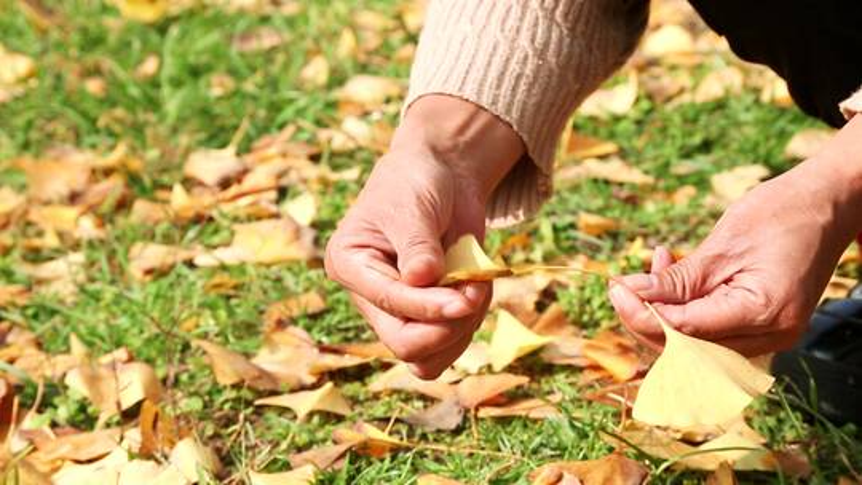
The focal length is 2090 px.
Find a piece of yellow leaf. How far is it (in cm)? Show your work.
Pixel: (696, 383)
Endpoints: (639, 391), (771, 377)
Size in the image = sqrt((771 - 639)^2 + (391 - 377)^2) = 133 px
Real size ≈ 6.3 cm
Depth = focal length * real size / size in the image = 2090 * 6.3 / 133 = 99.0 cm
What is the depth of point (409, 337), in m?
1.088
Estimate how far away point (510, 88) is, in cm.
123.9
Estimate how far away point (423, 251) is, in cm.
108.0
